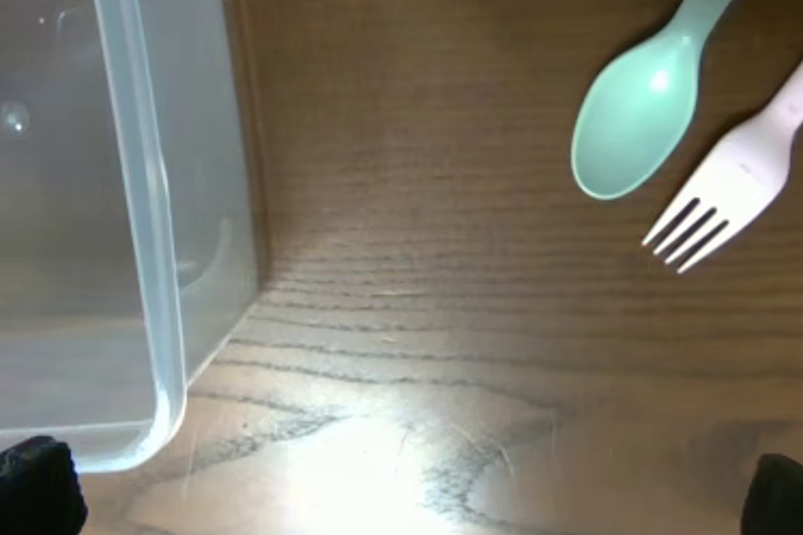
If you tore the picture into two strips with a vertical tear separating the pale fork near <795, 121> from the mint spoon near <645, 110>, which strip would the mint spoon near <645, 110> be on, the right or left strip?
left
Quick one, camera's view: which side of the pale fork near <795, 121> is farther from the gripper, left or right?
right
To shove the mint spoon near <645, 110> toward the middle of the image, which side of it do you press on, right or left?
right
